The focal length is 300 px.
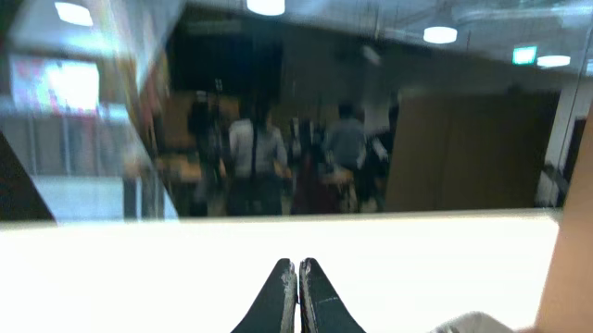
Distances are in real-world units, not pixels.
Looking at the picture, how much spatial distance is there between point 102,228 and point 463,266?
2.943 ft

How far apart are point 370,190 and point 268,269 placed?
30.3 centimetres

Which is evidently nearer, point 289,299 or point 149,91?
point 289,299

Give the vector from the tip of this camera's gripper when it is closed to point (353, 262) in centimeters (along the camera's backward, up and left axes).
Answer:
(-62.5, -19.5, -13.1)

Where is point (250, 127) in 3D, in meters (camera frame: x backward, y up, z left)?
(-0.610, 0.080, 0.098)

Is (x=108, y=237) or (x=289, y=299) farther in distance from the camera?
(x=108, y=237)

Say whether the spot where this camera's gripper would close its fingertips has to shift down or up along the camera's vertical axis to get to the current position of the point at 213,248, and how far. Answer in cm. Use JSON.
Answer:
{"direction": "down", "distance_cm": 13.0}

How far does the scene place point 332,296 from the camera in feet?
0.219

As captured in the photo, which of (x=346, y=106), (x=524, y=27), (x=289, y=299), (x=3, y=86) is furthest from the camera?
(x=524, y=27)

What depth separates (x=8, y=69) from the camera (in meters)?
0.477

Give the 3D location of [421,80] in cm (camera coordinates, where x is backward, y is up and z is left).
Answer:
(-71.0, 20.6, -28.9)

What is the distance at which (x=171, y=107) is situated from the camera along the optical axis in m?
0.558

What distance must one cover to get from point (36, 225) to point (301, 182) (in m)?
0.491

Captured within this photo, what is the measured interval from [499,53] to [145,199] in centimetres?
90.6

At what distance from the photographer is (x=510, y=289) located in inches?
36.97

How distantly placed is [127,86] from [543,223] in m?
1.174

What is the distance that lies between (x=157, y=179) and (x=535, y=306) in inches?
48.41

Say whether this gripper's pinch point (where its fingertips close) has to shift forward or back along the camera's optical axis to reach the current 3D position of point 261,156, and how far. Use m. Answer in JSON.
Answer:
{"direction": "forward", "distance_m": 0.536}

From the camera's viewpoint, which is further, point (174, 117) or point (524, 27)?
point (524, 27)

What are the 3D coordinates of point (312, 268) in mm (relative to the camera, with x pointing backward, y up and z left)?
(-82, -28, -4)

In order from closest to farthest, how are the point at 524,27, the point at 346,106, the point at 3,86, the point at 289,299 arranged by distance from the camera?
1. the point at 289,299
2. the point at 3,86
3. the point at 346,106
4. the point at 524,27

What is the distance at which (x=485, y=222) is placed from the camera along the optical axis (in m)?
0.837

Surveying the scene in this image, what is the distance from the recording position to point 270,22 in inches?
22.63

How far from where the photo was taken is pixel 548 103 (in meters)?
0.857

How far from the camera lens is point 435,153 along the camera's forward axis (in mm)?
771

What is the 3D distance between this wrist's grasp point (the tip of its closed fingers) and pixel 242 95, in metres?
0.538

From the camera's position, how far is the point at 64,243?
516 millimetres
